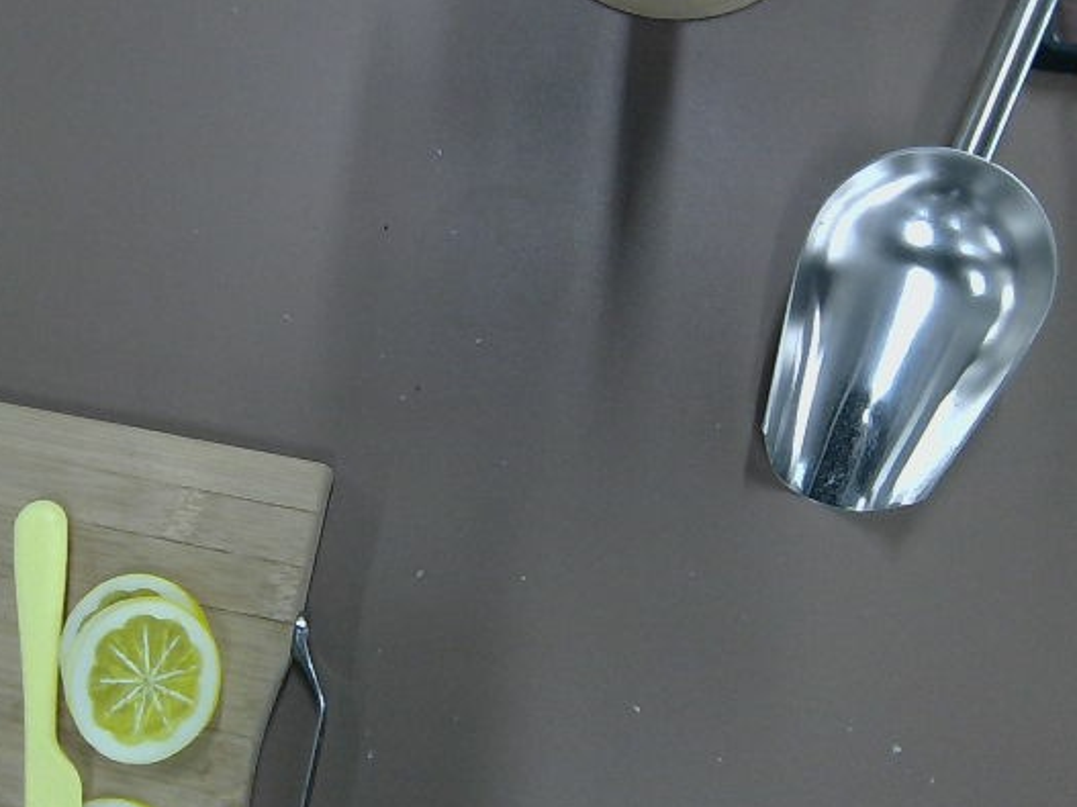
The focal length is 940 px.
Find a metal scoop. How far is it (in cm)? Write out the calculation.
Position in the image: (928, 262)
Edge pixels: (855, 176), (1048, 302)
Size in the image = √((1048 − 855)² + (302 − 176)²) = 230 px
Real size ≈ 8.9 cm
Depth = focal length × real size / size in the image = 940 × 8.9 / 230 = 36.4 cm
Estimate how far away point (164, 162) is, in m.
0.437
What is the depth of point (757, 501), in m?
0.397
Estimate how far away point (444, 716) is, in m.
0.382
